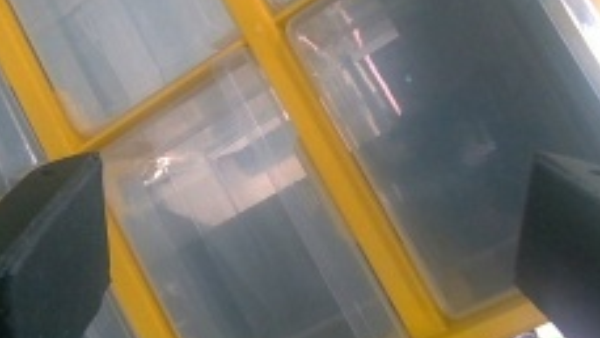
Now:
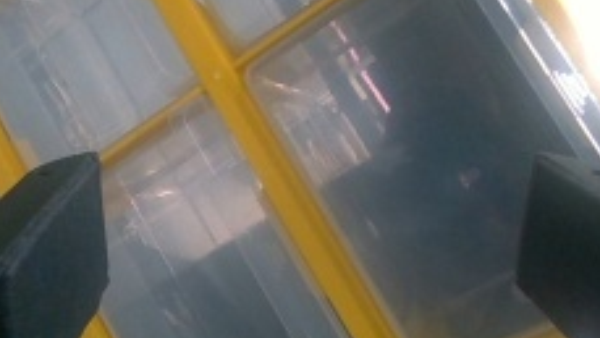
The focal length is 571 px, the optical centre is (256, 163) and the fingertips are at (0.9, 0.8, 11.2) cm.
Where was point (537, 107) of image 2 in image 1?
[569, 71]
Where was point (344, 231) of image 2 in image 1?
[377, 184]
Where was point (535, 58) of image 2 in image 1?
[568, 16]
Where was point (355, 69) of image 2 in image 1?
[389, 29]
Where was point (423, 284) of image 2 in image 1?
[450, 238]
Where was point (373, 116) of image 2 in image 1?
[406, 75]
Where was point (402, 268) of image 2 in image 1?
[430, 219]
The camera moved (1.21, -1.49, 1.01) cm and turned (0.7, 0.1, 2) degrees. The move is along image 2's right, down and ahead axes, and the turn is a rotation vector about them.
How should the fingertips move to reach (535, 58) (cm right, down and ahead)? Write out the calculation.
Match in image 1: (568, 16)
Lens distortion: small
With the camera's turn undone = (568, 16) rotated by (-0.7, -0.1, -2) degrees = (561, 13)
Shift in y = 13 - 58 = -45 px
Pixels from centre = 13 - 163 = -150 px
Depth = (focal length · move down - pixels from centre · move ahead) / shift = (571 · (-1.49) - (-150) · 1.01) / (-45) = (-850.79 - (-151.5)) / (-45) = -699.29 / (-45) = 15.5 cm
Right of the camera = (x - centre x) · depth / focal length = (535 - 256) · 15.5 / 571 = 7.6 cm
Down from the camera = (y - centre y) · depth / focal length = (58 - 163) · 15.5 / 571 = -2.9 cm
Offset = (right, down, depth) - fingertips = (7.6, -2.9, 15.5) - (0.9, 0.8, 11.2) = (6.7, -3.7, 4.3) cm
Would closing now pinch that exact spot? no
